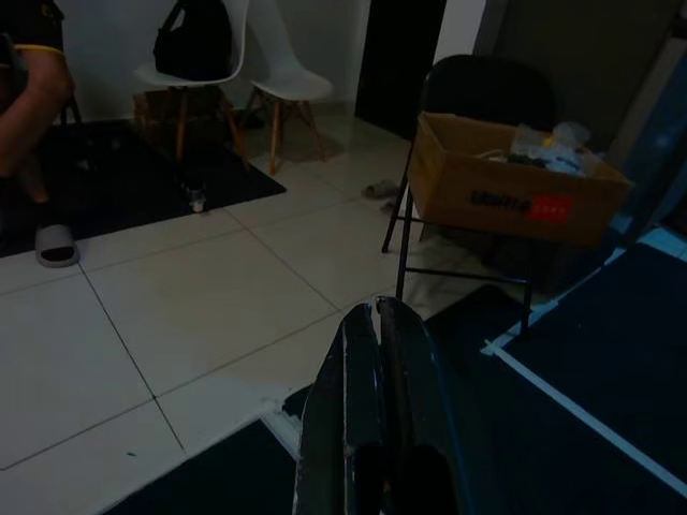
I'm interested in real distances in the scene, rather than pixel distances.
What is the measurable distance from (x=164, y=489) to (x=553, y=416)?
882mm

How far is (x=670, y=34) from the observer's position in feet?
3.550

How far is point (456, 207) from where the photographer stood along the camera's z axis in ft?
3.249

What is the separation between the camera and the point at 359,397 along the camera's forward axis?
2.81 inches

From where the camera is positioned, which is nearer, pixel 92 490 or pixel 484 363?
pixel 92 490

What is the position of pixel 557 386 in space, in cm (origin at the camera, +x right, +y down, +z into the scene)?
(55.8, 35.8, 114.7)

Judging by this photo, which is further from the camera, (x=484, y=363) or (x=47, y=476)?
(x=484, y=363)

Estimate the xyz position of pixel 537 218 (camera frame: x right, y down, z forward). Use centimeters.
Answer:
(43.8, -7.4, 99.7)

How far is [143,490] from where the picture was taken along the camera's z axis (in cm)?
81.8

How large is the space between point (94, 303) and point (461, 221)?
998 millimetres

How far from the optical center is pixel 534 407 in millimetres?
1081

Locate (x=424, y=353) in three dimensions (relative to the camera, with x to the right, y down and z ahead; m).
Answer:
(0.014, 0.019, 0.079)

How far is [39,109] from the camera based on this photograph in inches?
46.07

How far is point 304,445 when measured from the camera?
0.073 metres

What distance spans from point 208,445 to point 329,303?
0.541 meters

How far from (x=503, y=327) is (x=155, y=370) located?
97.5cm

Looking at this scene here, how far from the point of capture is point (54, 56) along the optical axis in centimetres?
116.6

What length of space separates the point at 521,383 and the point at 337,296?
568 mm

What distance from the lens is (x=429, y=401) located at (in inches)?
2.66

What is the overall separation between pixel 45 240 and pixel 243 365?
73.3cm
